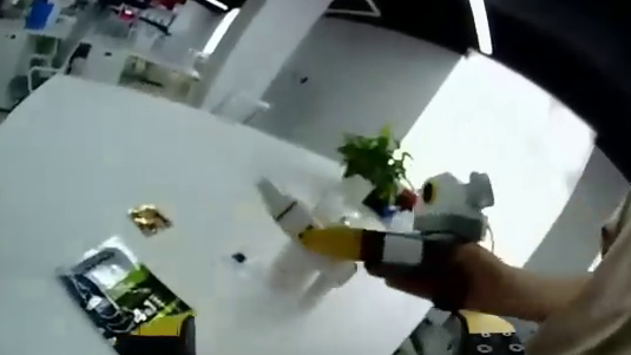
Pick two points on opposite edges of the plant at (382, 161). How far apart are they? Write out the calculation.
True span ≈ 33.9 cm
Endpoints: (344, 137), (405, 176)
Span in the image = √((405 − 344)² + (176 − 137)²) = 72 px
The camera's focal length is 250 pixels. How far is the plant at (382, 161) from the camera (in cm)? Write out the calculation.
Distance from the camera = focal length × true span ÷ span in the image = 250 × 33.9 ÷ 72 = 117.7 cm
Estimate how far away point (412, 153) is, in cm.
242.1
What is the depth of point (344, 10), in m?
2.841
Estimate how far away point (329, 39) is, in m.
2.968
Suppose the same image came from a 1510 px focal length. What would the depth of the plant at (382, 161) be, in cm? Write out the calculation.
Distance from the camera = focal length × true span ÷ span in the image = 1510 × 33.9 ÷ 72 = 711.0 cm
